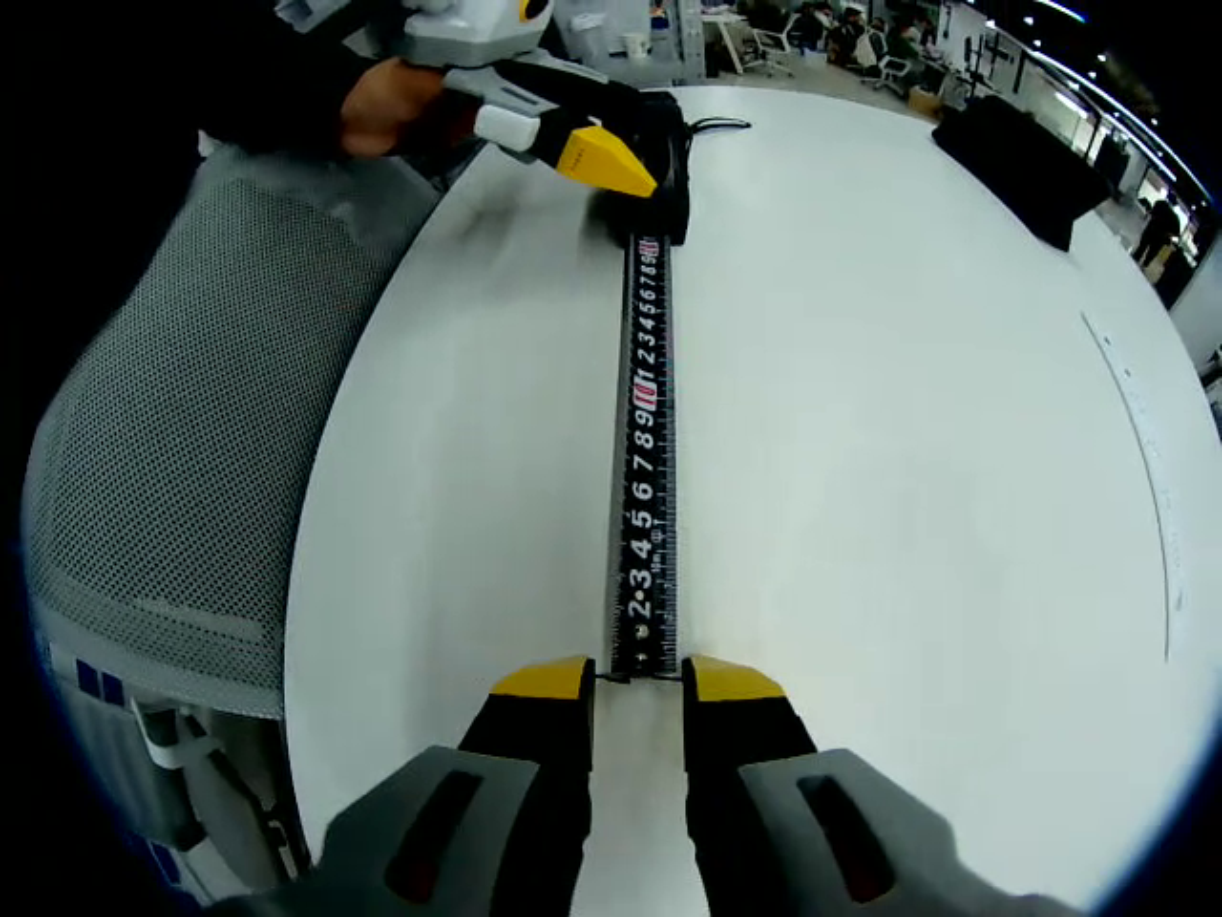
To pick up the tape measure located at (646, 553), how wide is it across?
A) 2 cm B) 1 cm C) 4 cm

A) 2 cm

